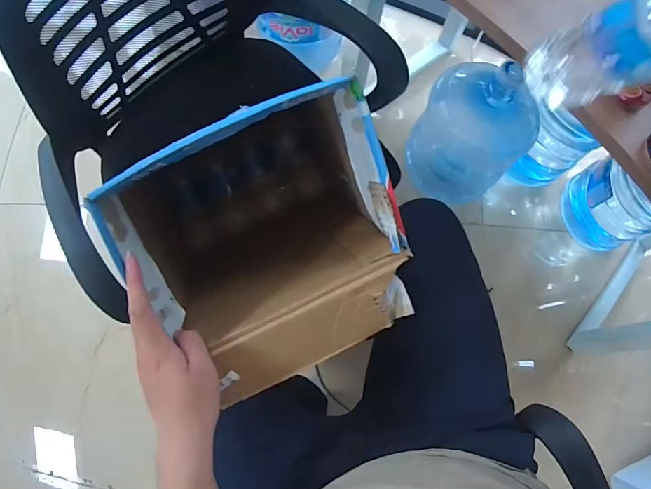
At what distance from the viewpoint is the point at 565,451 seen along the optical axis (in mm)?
434

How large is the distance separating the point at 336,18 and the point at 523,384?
1057mm

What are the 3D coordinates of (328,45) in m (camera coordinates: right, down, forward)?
(-0.012, -0.552, 1.117)

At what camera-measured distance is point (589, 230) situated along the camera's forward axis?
1093 millimetres

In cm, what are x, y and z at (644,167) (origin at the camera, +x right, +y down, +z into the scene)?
(37.2, -9.6, 40.2)

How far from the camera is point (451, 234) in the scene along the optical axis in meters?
0.639

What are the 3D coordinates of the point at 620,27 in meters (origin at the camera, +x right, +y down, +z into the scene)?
(0.176, -0.141, 0.197)

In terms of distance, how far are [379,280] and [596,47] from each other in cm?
27.8

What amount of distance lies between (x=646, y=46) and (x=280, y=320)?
1.201 feet

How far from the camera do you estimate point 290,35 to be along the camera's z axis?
1.072m

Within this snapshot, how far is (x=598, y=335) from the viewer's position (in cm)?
106.3

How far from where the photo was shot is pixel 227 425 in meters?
0.537

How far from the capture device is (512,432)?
18.33 inches

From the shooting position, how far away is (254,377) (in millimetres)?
415

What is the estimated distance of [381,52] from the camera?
65.2 centimetres
